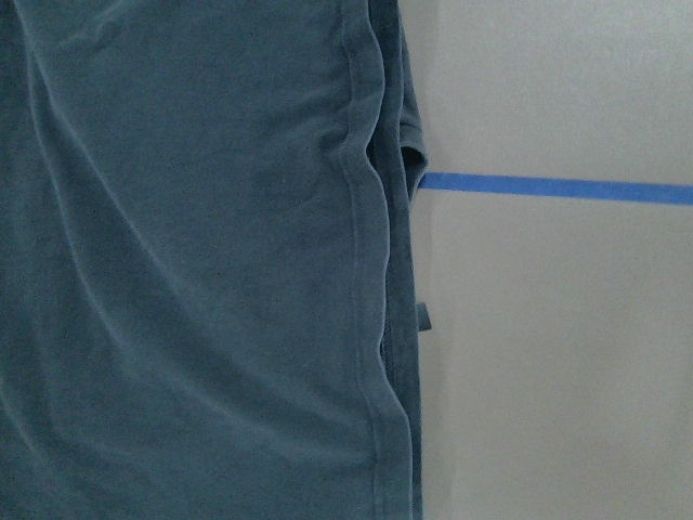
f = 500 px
What distance separates the point at <394, 249> from the camera?
Answer: Maybe 289 mm.
Depth to the point at <651, 77>, please.
Answer: It's about 256 mm away.
Work out how far the point at <619, 62> is from the camera's viewpoint.
Answer: 259 mm or so.
What's the straight distance from the point at <303, 485> over to the point at <651, 77>?
Answer: They're about 298 mm apart.
The point at <483, 328> closer than the point at <74, 60>? Answer yes or no.
Answer: yes
How far is the point at <303, 485> from where the picture was taken?
Answer: I'd say 305 mm.
